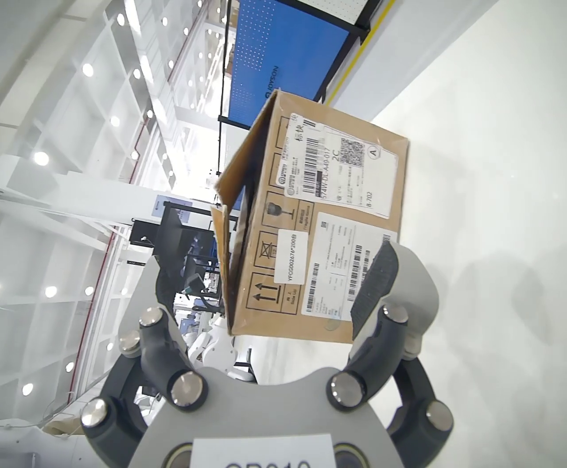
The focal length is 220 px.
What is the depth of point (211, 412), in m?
0.054
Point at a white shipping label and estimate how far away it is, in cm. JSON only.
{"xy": [345, 246], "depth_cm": 21.5}
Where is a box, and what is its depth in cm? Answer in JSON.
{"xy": [308, 161], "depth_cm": 21.5}
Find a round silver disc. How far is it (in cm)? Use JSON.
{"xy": [188, 387], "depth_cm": 5.6}
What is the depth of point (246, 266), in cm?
19.4
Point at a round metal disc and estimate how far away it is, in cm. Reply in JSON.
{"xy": [345, 387], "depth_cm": 5.6}
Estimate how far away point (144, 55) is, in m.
4.228
